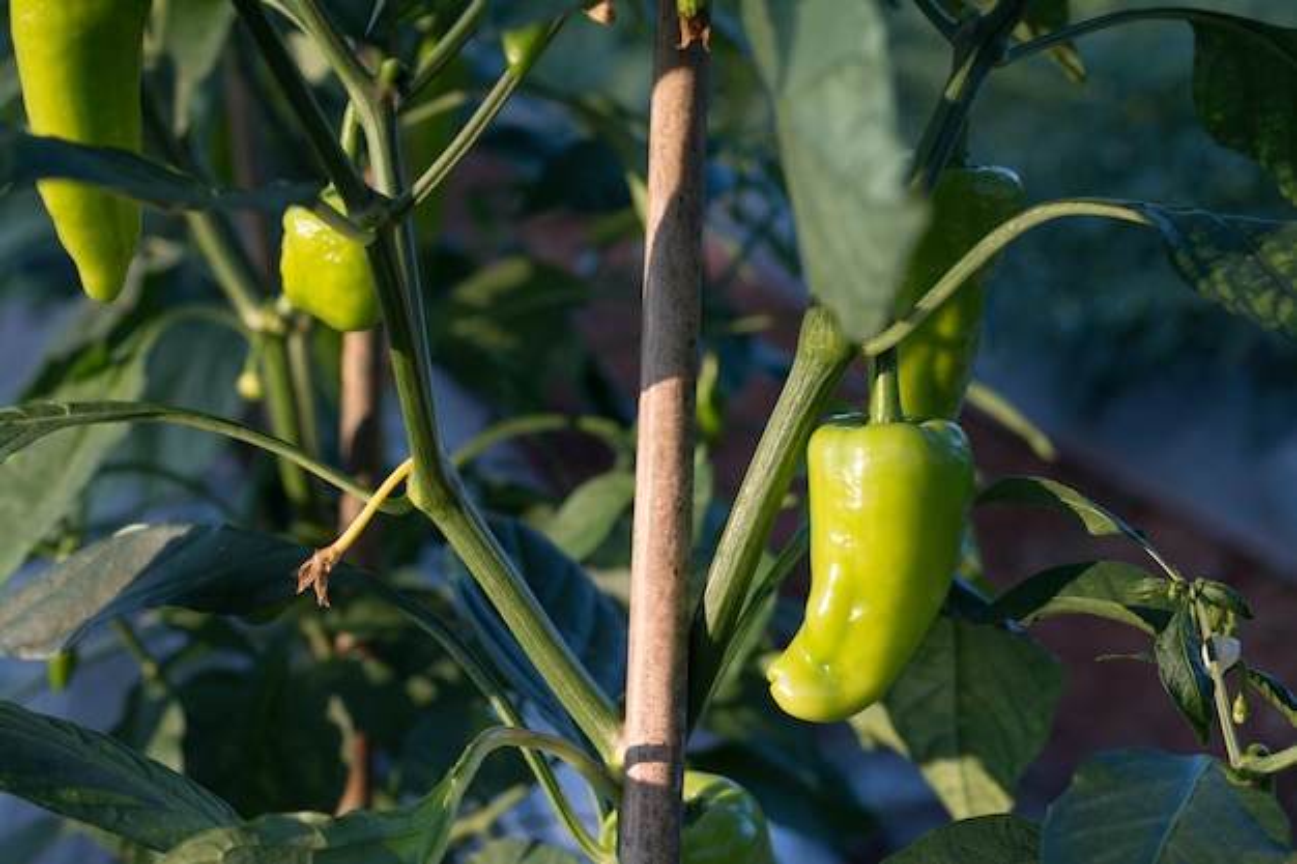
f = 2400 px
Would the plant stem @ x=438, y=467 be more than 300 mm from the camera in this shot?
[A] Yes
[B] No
[A] Yes
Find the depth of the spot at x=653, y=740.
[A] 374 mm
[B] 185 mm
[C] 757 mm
[C] 757 mm
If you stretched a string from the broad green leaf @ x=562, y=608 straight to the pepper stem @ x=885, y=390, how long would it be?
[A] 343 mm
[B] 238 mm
[B] 238 mm
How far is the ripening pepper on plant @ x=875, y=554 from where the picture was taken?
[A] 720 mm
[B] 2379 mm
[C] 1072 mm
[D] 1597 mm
[A] 720 mm
